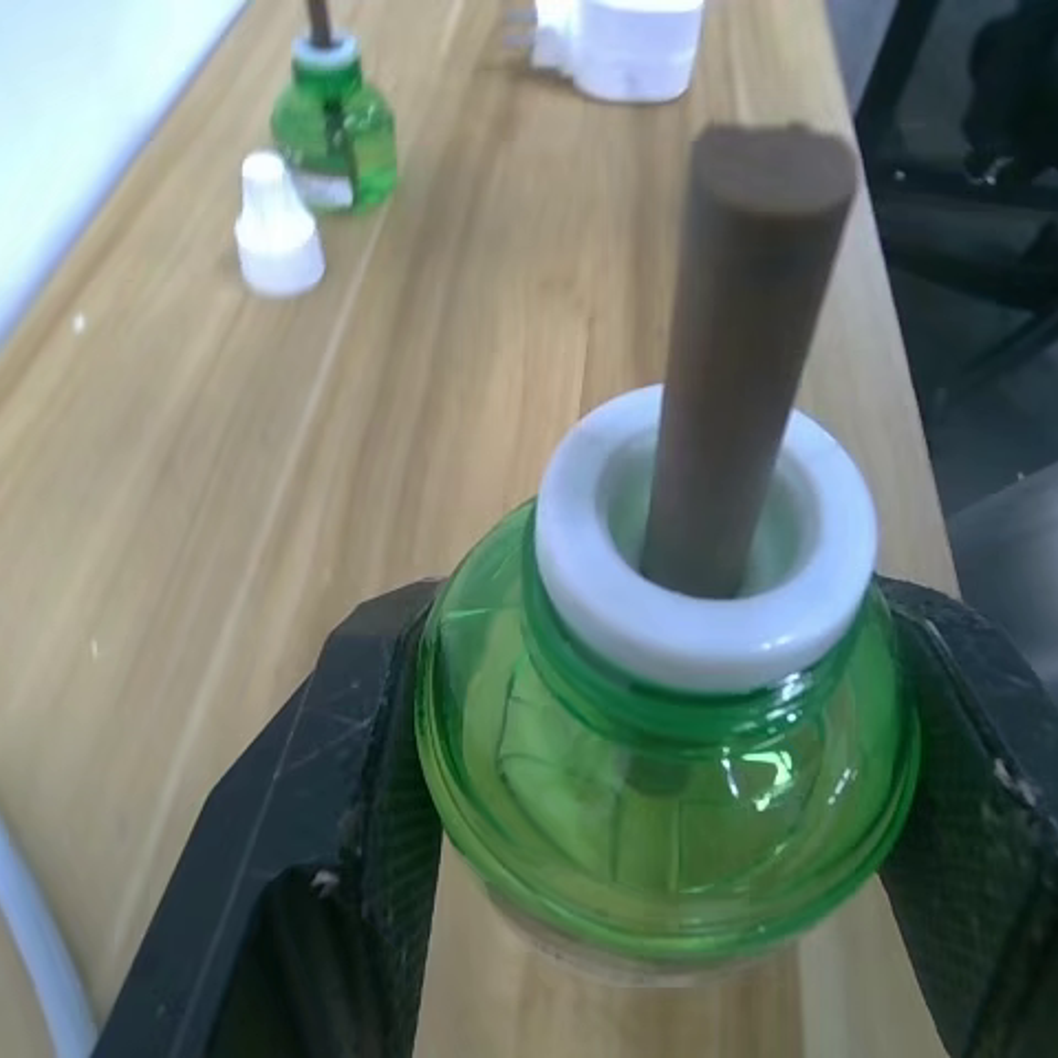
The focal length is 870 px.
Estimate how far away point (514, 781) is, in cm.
6.9
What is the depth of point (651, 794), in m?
0.067
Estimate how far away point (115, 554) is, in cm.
20.4
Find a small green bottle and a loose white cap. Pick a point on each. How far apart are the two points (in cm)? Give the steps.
Small green bottle: pixel (662, 748), depth ≈ 6.6 cm
Loose white cap: pixel (278, 219), depth ≈ 24.1 cm
Difference in the image plane ≈ 13.5 cm
Depth difference = 24.1 − 6.6 = 17.5 cm
Total distance = √(difference in the image plane² + depth difference²) = √(13.5² + 17.5²) = 22.1 cm
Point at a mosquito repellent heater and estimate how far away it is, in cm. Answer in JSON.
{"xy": [631, 47], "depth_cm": 32.4}
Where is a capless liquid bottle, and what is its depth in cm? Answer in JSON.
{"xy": [331, 122], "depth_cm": 25.5}
